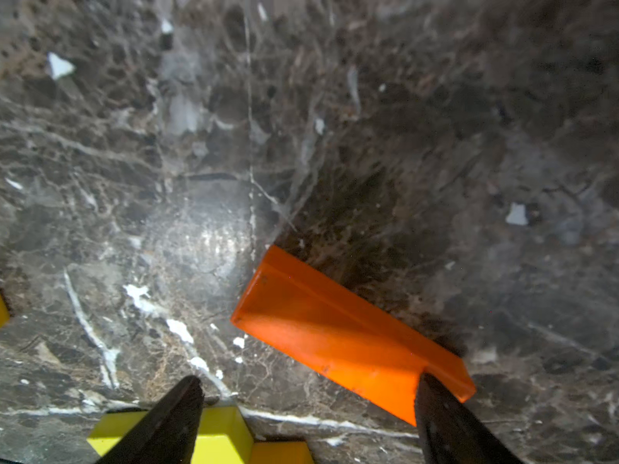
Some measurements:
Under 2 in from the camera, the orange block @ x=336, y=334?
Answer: no
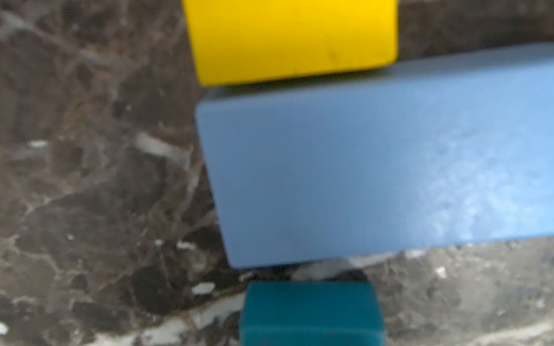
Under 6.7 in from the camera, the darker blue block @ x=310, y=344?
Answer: yes
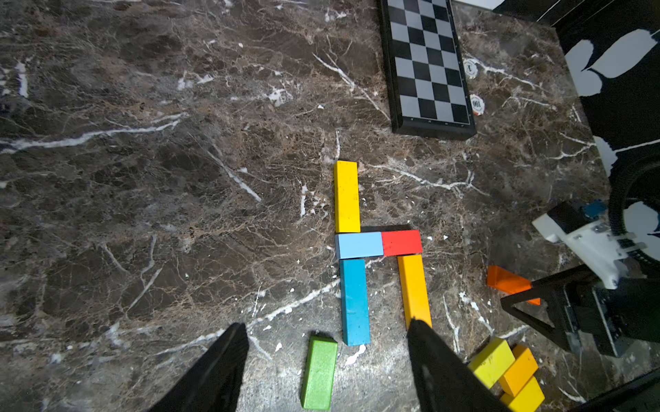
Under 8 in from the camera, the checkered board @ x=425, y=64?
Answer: no
